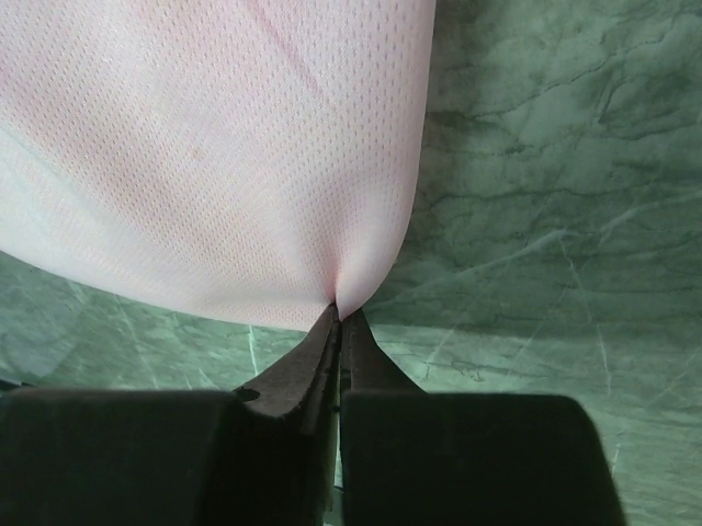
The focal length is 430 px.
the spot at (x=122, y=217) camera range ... 129mm
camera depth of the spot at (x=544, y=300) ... 116mm
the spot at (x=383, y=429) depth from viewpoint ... 32mm
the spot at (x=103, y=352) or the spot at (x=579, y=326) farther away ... The spot at (x=103, y=352)
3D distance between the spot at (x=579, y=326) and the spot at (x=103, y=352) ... 294mm
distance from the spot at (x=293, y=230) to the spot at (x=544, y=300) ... 70mm
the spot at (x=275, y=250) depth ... 123mm
